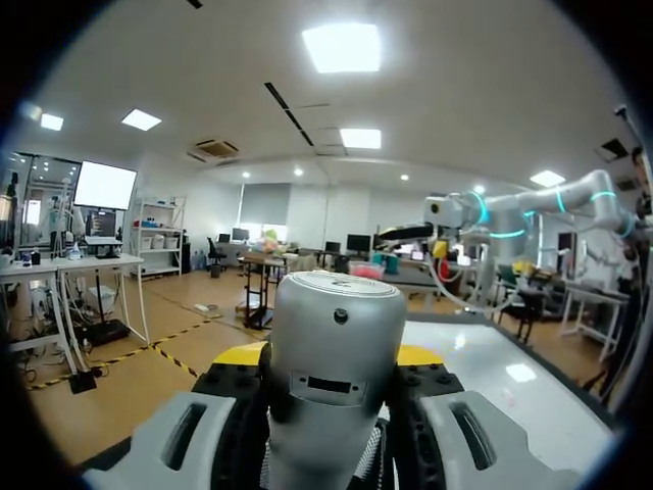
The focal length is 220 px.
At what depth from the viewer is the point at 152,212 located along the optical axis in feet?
10.670

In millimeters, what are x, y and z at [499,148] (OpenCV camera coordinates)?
(2536, -1571, 2237)

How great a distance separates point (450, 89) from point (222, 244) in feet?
17.793

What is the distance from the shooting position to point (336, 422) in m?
0.065

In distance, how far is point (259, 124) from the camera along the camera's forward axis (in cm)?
264.8

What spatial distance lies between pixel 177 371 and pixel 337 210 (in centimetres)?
445.6

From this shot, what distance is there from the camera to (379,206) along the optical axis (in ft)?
15.950

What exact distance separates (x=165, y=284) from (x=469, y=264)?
6.267 m

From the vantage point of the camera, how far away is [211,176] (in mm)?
4516

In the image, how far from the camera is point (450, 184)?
4114 millimetres

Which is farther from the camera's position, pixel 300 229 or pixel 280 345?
pixel 300 229

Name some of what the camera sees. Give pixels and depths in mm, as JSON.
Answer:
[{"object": "probe", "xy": [337, 347], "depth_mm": 67}]

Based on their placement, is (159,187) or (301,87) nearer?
(301,87)

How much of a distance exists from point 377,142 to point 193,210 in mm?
4172

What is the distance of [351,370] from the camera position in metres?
0.067

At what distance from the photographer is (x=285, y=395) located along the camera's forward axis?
7.0 cm

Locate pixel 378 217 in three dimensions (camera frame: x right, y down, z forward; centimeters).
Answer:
(107.6, -79.7, 487.0)

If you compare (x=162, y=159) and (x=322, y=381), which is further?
(x=162, y=159)
